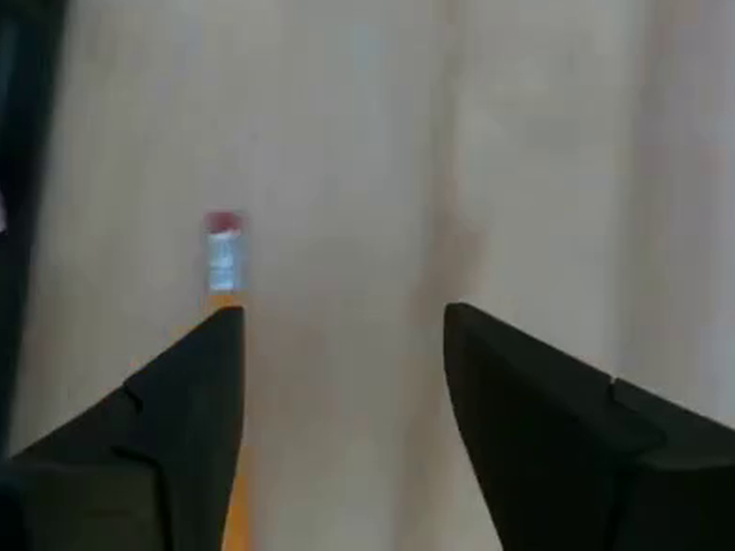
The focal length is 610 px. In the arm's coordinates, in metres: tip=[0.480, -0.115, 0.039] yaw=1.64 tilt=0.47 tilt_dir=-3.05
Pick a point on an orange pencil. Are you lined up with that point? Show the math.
Orange pencil: at (222, 281)
Where the gripper would land: (327, 317)
Offset right in the picture ≈ -0.025 m
Offset up in the picture ≈ 0.009 m
Picture right, in the arm's axes = (cos(yaw), sin(yaw)) = (cos(1.64), sin(1.64)) = (-0.069, 0.998)
Picture up, in the arm's axes = (-sin(yaw), cos(yaw)) = (-0.998, -0.069)
Move = offset right * picture right + offset up * picture up = -0.025 * (-0.069, 0.998) + 0.009 * (-0.998, -0.069) = (-0.007, -0.026) m
Goal = tip + move = (0.480, -0.115) + (-0.007, -0.026) = (0.473, -0.141) m
Length of the move = sqrt((-0.007)^2 + (-0.026)^2) = 0.027 m
Lined up (within 0.02 m)? 0.027 >= 0.02, so no
